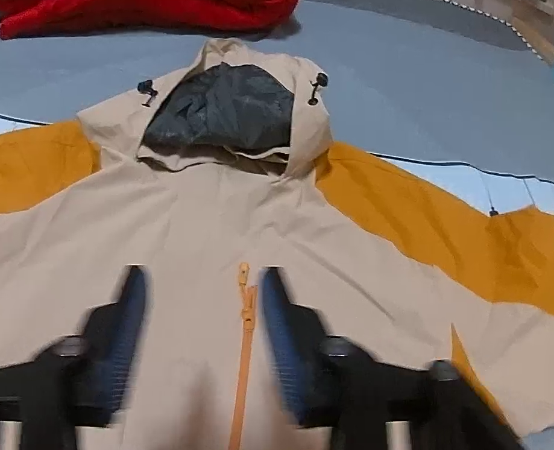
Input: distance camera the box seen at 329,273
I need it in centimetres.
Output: I can't find the box in this picture.
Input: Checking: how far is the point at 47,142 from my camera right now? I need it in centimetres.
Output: 34.6 cm.
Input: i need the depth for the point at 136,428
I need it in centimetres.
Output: 21.2 cm.
